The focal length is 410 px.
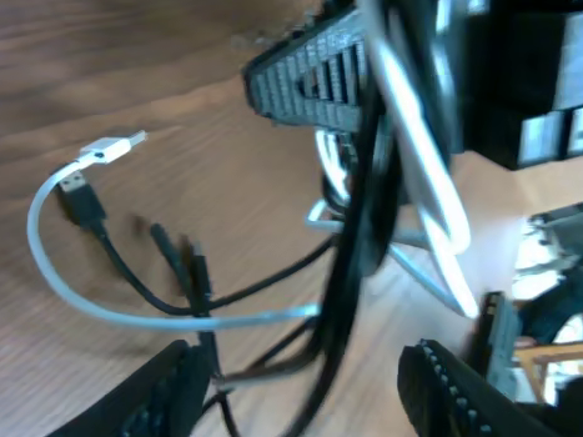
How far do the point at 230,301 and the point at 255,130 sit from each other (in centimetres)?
14.4

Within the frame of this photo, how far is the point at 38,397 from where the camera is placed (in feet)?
0.632

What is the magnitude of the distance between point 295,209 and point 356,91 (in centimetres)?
21.0

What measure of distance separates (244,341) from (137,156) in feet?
0.459

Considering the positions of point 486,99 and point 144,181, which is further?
point 144,181

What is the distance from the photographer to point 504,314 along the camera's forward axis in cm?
53.7

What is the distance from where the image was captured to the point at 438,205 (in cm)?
9.1

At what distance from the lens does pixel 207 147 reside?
0.987ft

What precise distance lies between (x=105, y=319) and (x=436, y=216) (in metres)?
0.194

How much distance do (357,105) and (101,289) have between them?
171mm

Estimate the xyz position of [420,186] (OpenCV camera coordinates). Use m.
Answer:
(0.030, -0.007, 0.094)

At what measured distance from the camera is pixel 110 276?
230mm

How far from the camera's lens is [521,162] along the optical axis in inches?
4.93

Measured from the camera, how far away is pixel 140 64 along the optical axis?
28.0cm

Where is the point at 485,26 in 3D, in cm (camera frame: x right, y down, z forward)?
(6.1, -6.0, 12.4)

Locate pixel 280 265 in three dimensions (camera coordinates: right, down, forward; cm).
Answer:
(-0.8, 3.7, 31.8)

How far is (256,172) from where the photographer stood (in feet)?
1.071

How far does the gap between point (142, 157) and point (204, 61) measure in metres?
0.106

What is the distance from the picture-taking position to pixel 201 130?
301 millimetres

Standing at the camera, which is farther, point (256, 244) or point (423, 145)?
point (256, 244)

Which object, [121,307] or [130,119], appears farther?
[130,119]

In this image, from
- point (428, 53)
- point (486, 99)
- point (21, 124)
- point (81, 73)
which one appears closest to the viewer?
point (428, 53)

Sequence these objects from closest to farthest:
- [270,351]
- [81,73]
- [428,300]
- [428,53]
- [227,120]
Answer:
[428,53] < [81,73] < [270,351] < [227,120] < [428,300]
